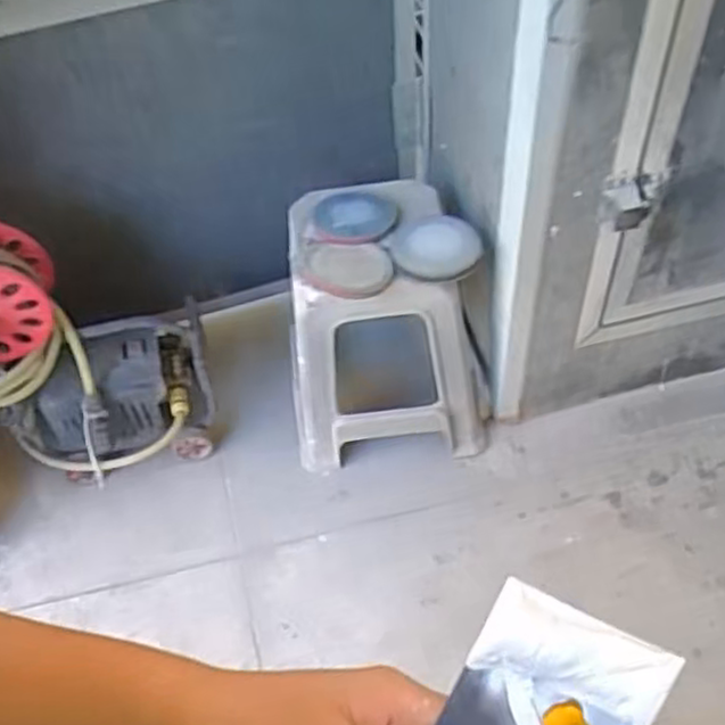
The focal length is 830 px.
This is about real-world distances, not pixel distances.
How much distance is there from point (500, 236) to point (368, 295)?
0.243 metres

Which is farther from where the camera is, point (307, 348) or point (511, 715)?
point (307, 348)

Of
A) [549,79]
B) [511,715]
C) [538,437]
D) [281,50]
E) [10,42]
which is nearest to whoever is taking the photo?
[511,715]

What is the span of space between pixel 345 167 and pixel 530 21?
572 millimetres

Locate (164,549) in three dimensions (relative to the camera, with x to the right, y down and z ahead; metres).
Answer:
(-0.370, 0.349, 1.529)

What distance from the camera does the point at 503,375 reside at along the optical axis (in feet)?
5.079

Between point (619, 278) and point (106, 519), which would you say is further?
point (106, 519)

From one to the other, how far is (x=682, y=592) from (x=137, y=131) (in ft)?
4.090

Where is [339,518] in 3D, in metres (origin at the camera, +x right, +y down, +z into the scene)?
(-0.043, 0.293, 1.536)

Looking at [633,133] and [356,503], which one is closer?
[633,133]

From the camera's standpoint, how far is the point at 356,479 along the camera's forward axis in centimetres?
156.3

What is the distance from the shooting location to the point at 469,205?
149.1cm

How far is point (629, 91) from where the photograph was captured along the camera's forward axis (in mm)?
1161

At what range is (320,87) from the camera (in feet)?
5.034

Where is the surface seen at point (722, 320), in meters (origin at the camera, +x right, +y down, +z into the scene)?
(0.677, -0.078, 1.558)

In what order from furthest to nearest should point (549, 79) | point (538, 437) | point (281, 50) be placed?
1. point (538, 437)
2. point (281, 50)
3. point (549, 79)

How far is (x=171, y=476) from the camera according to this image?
5.255 ft

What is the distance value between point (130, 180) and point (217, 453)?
538 mm

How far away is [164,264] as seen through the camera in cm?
168.4

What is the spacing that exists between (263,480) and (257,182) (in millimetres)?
568

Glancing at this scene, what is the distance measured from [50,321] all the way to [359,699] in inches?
46.40

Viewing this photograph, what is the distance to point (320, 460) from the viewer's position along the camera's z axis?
1.585 meters

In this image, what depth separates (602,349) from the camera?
154.7 centimetres
